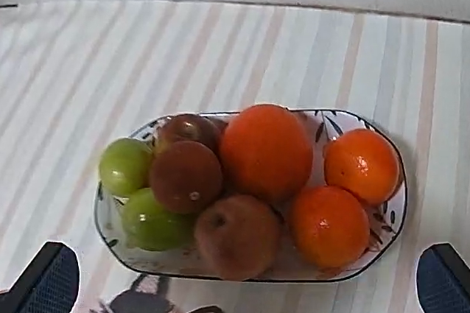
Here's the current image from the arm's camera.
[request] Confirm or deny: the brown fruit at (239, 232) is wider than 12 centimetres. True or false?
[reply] false
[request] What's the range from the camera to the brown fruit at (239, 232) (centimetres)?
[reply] approx. 31.4 centimetres
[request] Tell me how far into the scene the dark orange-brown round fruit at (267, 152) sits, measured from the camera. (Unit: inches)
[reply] approx. 13.7 inches
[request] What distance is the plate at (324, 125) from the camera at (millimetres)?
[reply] approx. 415 millimetres
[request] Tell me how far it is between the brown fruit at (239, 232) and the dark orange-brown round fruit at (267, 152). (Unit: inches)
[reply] approx. 2.7 inches
